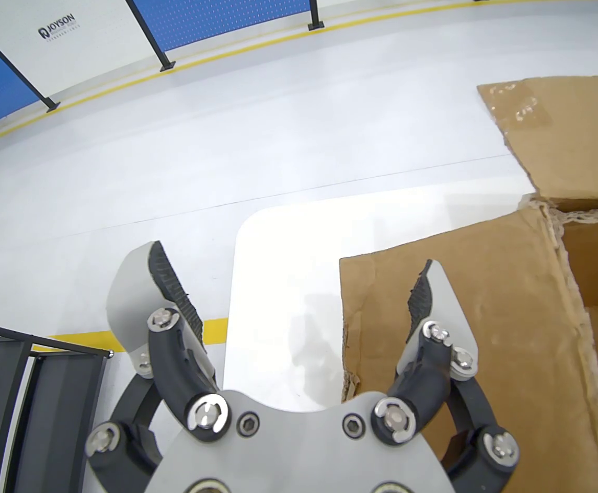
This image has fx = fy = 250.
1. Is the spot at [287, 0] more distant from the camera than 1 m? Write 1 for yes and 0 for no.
1
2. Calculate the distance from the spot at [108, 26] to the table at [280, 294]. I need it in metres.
Around 3.13 m
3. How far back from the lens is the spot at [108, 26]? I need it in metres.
Around 2.04 m
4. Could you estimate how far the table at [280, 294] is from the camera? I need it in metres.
Around 0.29 m
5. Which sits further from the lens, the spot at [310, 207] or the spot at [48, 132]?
The spot at [48, 132]
